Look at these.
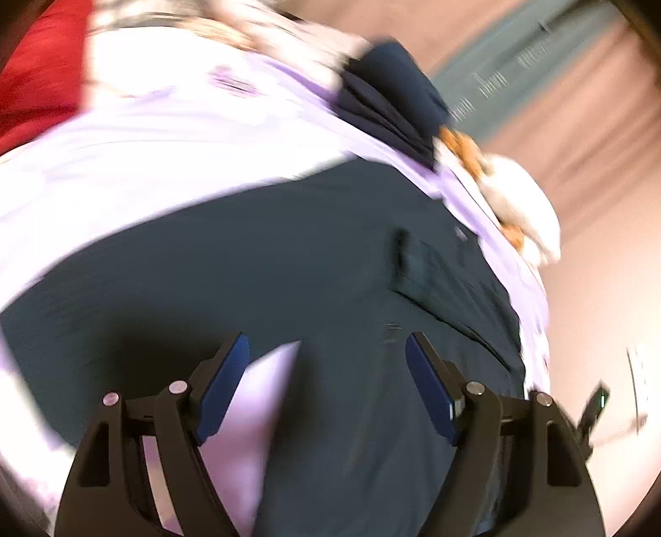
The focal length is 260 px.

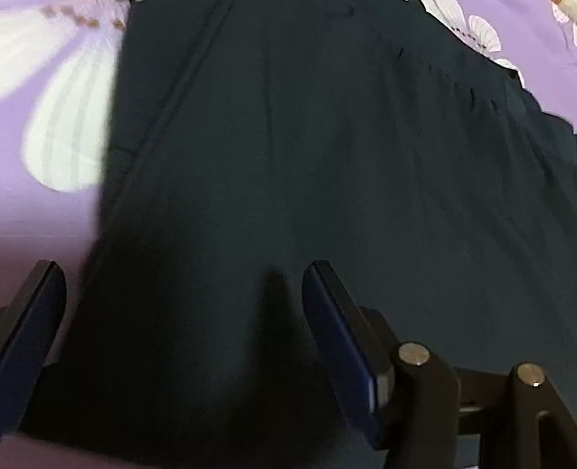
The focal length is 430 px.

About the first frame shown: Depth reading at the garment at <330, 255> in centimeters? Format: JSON {"answer_cm": 26.7}
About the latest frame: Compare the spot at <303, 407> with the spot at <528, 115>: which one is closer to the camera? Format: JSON {"answer": "spot at <303, 407>"}
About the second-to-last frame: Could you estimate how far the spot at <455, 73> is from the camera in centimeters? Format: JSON {"answer_cm": 89.5}
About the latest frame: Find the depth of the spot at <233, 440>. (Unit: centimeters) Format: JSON {"answer_cm": 13.0}
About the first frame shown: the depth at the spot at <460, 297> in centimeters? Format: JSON {"answer_cm": 40.6}
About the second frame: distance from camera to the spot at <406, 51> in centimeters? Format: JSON {"answer_cm": 27.5}
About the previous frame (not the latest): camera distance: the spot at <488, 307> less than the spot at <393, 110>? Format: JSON {"answer": true}
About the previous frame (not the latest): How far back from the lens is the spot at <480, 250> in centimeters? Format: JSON {"answer_cm": 58.5}
